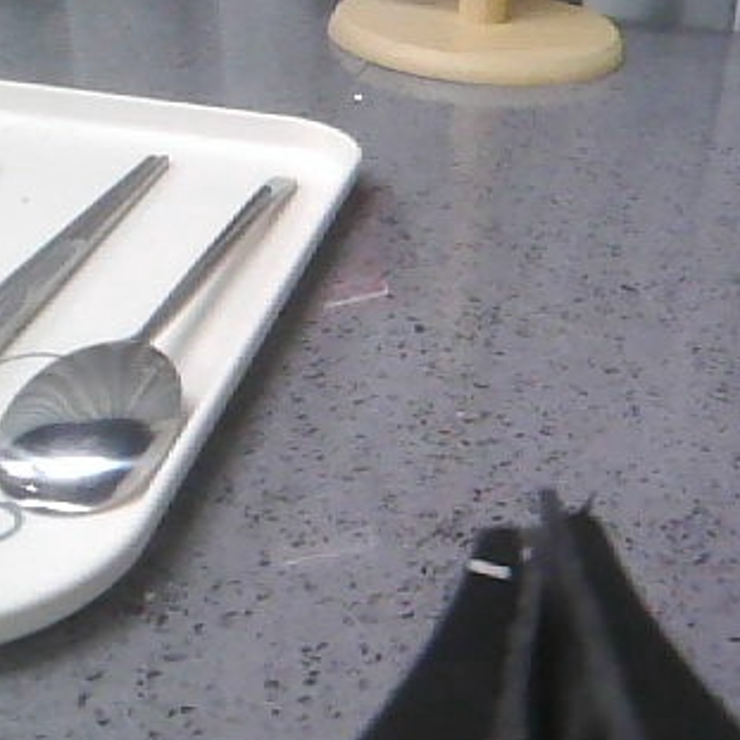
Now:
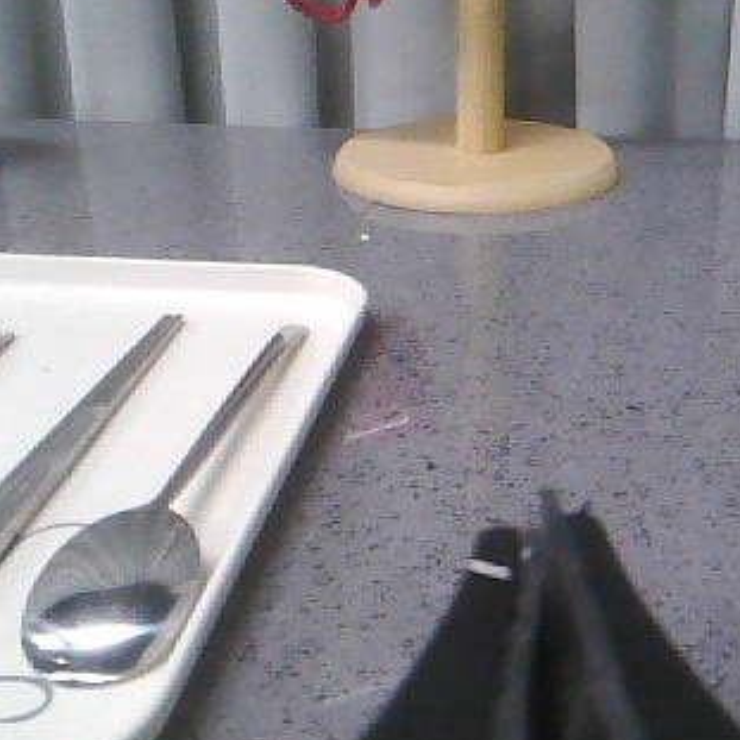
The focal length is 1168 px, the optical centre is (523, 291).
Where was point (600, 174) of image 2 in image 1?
[604, 55]
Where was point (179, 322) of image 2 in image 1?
[164, 164]
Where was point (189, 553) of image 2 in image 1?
[168, 392]
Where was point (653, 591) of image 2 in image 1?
[640, 466]
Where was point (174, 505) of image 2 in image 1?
[155, 343]
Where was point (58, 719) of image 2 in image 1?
[27, 545]
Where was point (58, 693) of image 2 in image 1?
[28, 519]
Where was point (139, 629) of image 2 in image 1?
[114, 463]
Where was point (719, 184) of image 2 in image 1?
[725, 75]
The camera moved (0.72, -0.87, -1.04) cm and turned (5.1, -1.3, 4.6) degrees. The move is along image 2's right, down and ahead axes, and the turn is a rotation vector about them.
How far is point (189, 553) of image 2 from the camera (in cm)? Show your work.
Same point in image 1: (168, 392)
Lens distortion: small
With the camera's turn undone = (168, 392) rotated by (-5.1, 1.3, -4.6) degrees = (206, 524)
Disparity in y = 524 - 553 = -29 px
Pixels from centre = 524 - 291 = 233 px
Depth = (focal length * move down - pixels from centre * move ahead) / disparity = (1168 * (-0.87) - 233 * (-1.04)) / (-29) = (-1016.16 - (-242.32)) / (-29) = -773.84 / (-29) = 26.7 cm
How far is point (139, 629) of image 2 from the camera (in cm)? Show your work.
Same point in image 1: (114, 463)
Lens distortion: small
With the camera's turn undone = (114, 463) rotated by (-5.1, 1.3, -4.6) degrees = (156, 601)
Disparity in y = 601 - 629 = -28 px
Pixels from centre = 601 - 291 = 310 px
Depth = (focal length * move down - pixels from centre * move ahead) / disparity = (1168 * (-0.87) - 310 * (-1.04)) / (-28) = (-1016.16 - (-322.4)) / (-28) = -693.76 / (-28) = 24.8 cm
